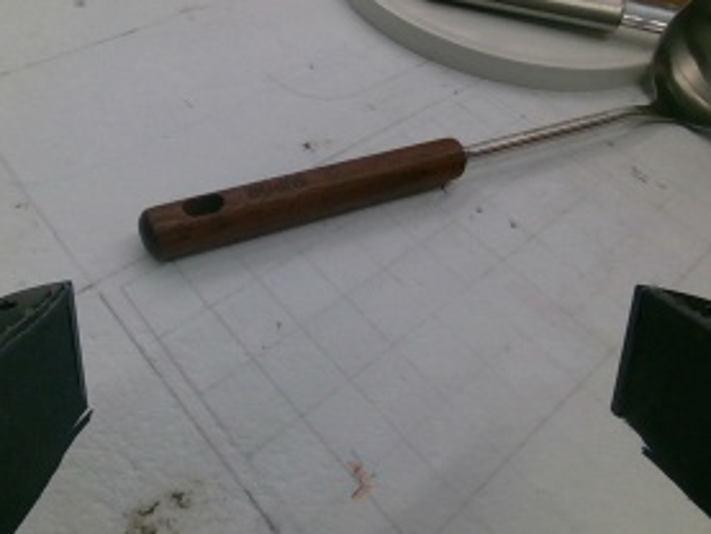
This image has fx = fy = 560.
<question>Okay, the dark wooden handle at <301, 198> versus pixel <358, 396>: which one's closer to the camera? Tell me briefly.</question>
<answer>Closer: pixel <358, 396></answer>
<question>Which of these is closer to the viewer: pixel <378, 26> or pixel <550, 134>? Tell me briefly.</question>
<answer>Pixel <550, 134> sits closer.</answer>
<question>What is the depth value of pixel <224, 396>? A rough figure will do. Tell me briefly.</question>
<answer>0.16 metres, roughly.</answer>
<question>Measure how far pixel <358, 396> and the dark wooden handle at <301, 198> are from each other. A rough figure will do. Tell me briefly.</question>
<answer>Somewhere around 0.07 metres.</answer>
